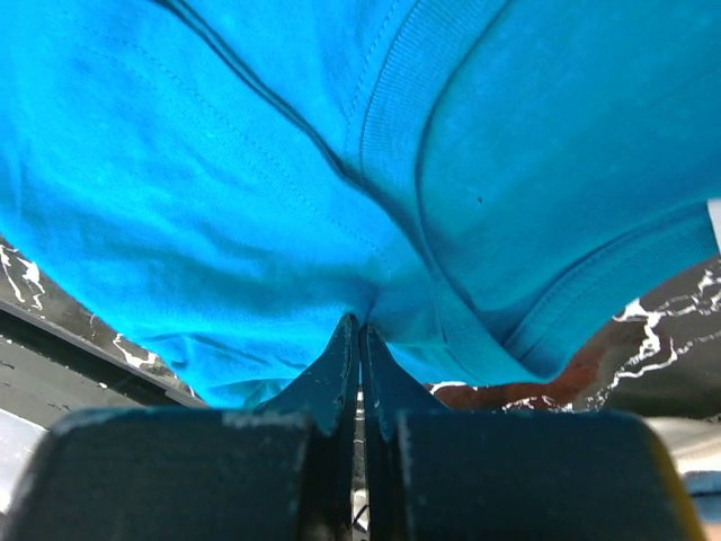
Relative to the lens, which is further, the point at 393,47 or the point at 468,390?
the point at 468,390

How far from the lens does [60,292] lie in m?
0.214

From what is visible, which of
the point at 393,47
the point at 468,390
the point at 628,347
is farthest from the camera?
the point at 468,390

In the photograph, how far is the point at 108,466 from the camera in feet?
0.101

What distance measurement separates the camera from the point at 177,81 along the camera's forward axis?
0.119 meters

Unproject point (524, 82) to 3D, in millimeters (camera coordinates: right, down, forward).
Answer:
(38, -46, 105)

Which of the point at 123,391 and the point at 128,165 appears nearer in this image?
the point at 128,165

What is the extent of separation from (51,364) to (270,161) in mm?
233

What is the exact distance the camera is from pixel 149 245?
15.8 cm

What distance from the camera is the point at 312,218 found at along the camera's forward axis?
0.140 m

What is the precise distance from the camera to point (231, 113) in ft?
0.404

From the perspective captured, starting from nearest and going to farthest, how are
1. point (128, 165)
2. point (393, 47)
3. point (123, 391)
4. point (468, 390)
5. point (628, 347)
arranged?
point (393, 47)
point (128, 165)
point (628, 347)
point (468, 390)
point (123, 391)

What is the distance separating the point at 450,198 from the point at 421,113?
0.028 m

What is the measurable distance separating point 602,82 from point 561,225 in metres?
0.040

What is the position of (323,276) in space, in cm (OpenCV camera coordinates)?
(-1.4, 0.0, 15.5)

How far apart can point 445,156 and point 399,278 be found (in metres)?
0.044

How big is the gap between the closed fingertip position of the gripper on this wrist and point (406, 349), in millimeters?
25

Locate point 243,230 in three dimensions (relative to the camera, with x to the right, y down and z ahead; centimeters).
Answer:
(-4.1, -1.5, 15.1)

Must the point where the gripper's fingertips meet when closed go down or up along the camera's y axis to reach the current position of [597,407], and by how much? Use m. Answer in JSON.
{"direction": "down", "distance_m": 0.037}

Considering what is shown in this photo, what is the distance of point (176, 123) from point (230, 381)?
0.113 metres

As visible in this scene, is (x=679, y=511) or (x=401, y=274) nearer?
(x=679, y=511)

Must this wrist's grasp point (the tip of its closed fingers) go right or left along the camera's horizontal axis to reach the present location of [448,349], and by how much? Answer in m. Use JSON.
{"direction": "right", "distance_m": 0.033}

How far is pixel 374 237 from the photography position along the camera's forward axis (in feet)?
0.459

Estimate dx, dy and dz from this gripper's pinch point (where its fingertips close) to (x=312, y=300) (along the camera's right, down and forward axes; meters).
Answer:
(-0.017, -0.010, 0.009)

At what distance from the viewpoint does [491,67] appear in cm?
10.4

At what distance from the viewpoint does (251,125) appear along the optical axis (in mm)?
125

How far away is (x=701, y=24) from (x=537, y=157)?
41mm
